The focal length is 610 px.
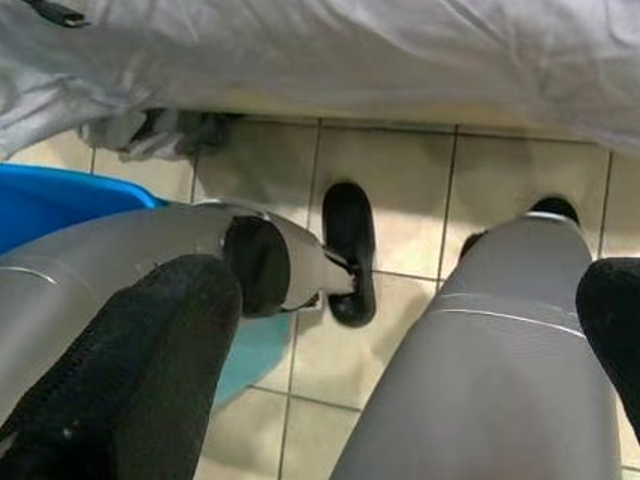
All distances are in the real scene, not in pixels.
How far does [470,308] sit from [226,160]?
0.635m

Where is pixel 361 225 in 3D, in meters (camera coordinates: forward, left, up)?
(0.711, -0.049, 0.018)

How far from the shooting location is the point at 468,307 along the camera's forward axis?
0.708 feet

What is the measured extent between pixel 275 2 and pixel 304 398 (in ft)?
1.814

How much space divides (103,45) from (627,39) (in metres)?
0.354

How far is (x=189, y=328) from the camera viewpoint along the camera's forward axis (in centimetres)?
8.3

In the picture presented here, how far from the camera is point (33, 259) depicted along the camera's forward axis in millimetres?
295

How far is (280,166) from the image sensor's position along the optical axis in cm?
78.1

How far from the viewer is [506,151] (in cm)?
67.2

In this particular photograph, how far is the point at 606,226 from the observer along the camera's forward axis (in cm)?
63.9

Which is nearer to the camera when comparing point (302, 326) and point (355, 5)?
point (355, 5)

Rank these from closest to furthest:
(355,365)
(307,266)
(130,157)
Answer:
1. (307,266)
2. (355,365)
3. (130,157)

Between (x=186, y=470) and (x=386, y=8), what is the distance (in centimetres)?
30.8

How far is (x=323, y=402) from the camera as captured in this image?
30.76 inches

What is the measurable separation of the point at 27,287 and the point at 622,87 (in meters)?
0.322

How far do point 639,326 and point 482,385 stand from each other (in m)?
0.089

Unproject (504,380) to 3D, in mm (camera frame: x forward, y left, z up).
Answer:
(169, -53, -40)

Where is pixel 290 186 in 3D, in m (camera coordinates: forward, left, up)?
(0.776, 0.036, 0.068)

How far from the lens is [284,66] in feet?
1.387

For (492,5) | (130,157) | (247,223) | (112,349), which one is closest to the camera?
(112,349)

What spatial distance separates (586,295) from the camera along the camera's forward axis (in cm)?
10.2

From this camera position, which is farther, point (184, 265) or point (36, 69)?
point (36, 69)

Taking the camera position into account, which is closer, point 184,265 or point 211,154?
point 184,265
